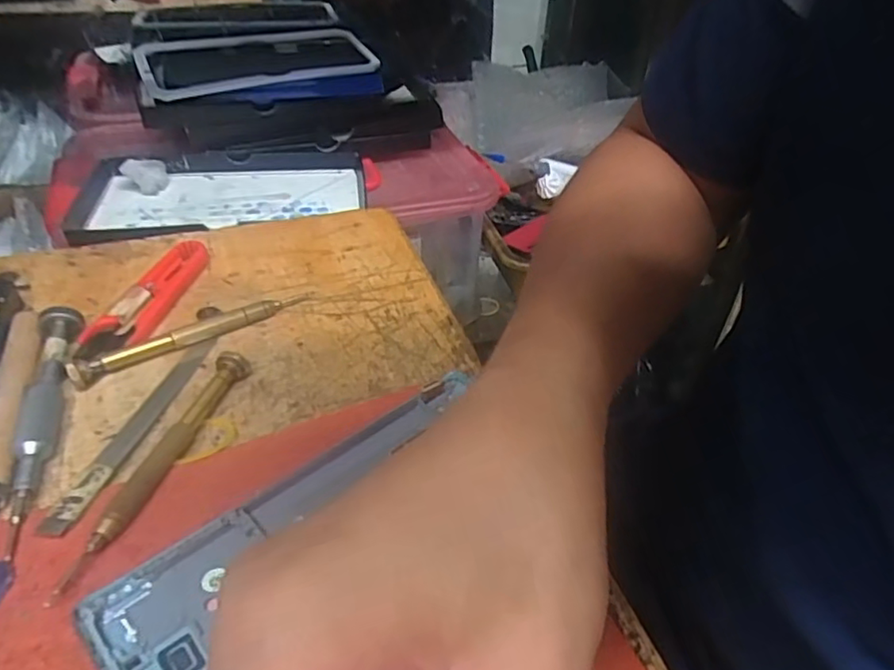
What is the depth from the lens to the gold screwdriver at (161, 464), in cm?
23.3
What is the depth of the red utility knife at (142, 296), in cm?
30.5
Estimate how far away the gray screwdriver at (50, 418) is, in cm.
24.0
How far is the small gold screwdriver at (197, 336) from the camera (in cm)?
29.3
